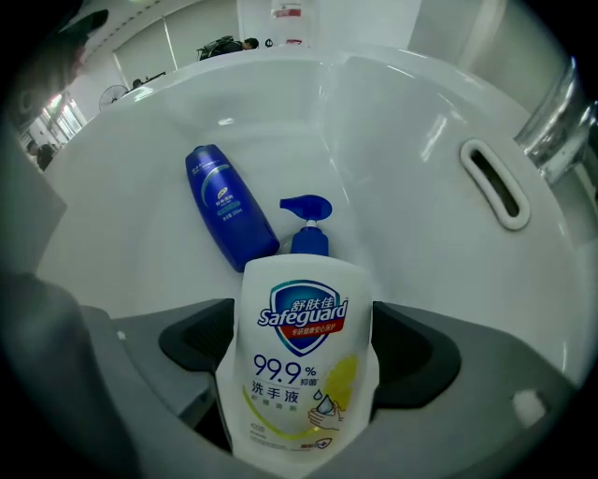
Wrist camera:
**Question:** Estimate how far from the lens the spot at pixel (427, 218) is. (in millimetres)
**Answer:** 78 mm

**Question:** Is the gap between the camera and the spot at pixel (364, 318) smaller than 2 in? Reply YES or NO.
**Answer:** NO

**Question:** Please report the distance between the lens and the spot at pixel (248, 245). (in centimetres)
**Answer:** 10.2 cm

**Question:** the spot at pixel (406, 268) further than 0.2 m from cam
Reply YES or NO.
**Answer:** NO

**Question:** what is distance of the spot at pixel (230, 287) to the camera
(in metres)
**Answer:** 0.117 m

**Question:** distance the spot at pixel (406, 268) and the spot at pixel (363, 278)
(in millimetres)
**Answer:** 38 mm

